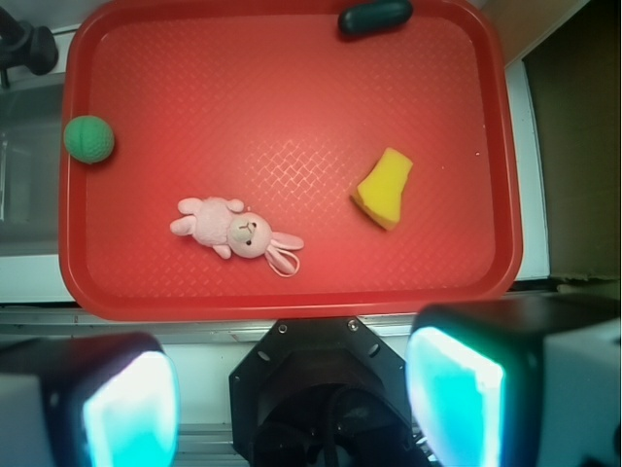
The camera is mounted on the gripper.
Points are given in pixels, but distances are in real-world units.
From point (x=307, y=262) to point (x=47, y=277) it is 244 mm.
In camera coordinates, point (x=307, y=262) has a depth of 280 mm.
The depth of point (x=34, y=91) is 297 mm.
